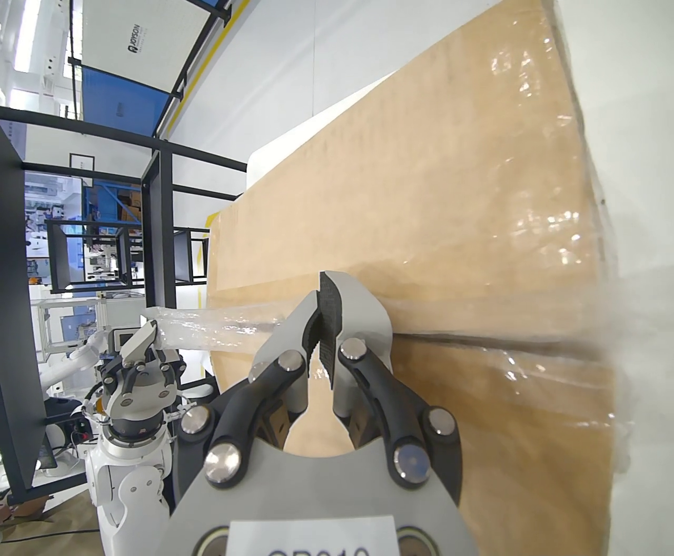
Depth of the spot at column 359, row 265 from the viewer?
13.4 cm.
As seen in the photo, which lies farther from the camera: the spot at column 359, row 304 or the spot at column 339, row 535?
The spot at column 359, row 304.
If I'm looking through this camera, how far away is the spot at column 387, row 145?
12.0 cm.
